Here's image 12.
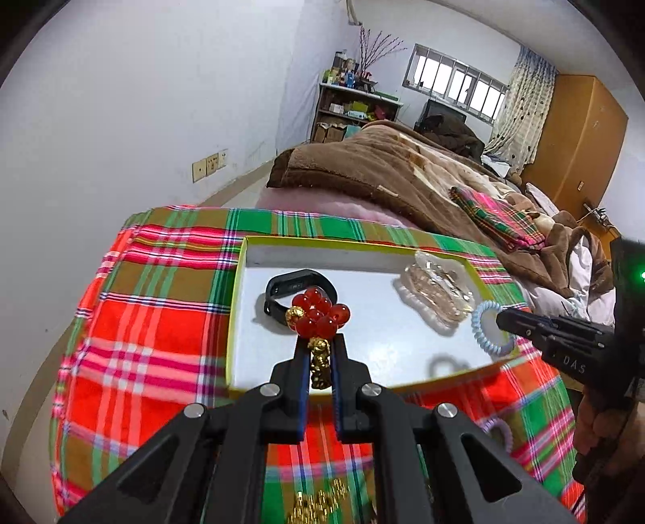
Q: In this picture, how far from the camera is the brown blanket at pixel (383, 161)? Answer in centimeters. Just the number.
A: 53
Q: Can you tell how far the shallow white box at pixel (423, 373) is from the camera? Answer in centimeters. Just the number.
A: 20
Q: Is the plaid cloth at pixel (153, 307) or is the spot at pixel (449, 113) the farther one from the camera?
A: spot at pixel (449, 113)
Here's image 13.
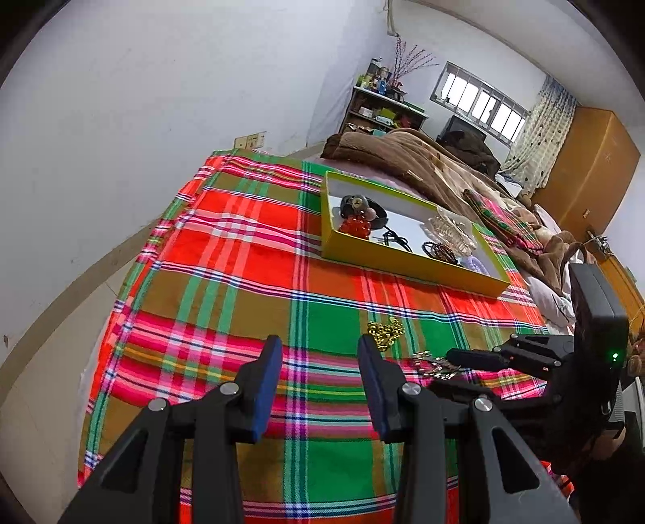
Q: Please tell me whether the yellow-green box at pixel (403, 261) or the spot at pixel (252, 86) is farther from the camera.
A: spot at pixel (252, 86)
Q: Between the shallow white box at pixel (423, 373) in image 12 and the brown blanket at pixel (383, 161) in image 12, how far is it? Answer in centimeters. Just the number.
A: 49
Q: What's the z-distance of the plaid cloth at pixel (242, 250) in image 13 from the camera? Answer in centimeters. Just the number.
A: 22
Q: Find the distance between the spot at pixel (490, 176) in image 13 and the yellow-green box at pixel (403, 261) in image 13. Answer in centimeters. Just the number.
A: 247
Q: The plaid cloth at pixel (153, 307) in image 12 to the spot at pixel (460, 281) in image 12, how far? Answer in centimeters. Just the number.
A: 31
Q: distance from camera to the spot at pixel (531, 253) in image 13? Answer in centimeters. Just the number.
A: 68
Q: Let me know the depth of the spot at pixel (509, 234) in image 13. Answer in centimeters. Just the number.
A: 60
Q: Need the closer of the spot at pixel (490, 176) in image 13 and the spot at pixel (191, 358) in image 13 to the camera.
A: spot at pixel (191, 358) in image 13
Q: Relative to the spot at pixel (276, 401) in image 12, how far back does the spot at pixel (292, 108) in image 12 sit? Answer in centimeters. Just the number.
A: 140
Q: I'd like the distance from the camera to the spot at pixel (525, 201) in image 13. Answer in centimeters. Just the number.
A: 175
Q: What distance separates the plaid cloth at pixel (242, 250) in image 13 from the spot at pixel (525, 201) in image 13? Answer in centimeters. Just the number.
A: 273
